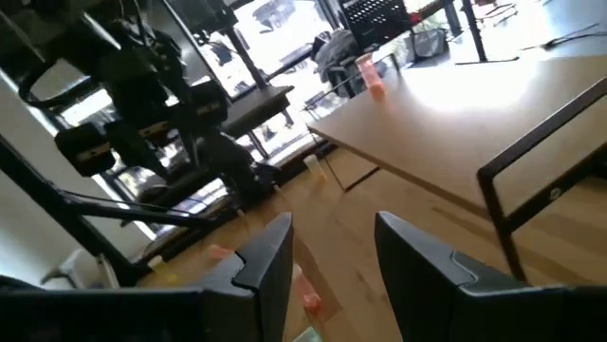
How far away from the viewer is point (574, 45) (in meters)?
2.30

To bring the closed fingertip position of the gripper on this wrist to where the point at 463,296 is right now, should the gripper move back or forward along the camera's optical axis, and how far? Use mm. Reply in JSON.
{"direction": "back", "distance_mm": 52}

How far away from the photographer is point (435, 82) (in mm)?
410

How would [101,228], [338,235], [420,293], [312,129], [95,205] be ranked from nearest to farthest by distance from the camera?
[420,293]
[338,235]
[312,129]
[95,205]
[101,228]

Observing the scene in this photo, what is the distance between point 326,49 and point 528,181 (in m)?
3.00

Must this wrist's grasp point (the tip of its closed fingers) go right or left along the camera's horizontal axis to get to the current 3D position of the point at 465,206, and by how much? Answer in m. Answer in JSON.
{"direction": "right", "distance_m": 0.094}

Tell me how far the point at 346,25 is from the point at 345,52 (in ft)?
1.09

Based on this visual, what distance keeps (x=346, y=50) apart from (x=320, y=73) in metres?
0.34

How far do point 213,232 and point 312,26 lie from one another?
3.13 m

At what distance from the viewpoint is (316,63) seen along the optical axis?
120.42 inches

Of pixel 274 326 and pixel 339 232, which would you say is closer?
pixel 274 326

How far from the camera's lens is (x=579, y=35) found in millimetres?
2383

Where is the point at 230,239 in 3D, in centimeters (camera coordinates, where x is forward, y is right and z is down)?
(67.1, -17.3, 14.7)

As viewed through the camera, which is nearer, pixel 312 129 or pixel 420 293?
pixel 420 293

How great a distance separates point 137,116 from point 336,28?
321.3cm

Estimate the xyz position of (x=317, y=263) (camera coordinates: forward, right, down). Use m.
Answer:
(0.463, 0.010, 0.137)

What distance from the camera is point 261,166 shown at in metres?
0.81

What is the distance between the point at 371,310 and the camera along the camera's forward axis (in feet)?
1.15

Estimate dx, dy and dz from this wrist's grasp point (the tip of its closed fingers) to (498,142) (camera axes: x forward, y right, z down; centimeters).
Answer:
(12.5, 13.3, -4.1)

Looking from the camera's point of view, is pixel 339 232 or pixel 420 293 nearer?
pixel 420 293

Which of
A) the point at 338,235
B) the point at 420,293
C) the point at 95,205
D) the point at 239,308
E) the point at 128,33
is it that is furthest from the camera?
the point at 95,205

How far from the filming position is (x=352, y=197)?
56.9cm

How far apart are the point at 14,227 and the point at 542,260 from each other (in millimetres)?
3945

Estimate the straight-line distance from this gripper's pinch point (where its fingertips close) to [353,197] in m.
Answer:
0.47

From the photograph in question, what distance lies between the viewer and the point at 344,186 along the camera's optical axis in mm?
618

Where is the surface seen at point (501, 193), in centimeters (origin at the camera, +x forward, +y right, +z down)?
(19.2, 11.9, 1.3)

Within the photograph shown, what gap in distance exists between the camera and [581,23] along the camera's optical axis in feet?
8.31
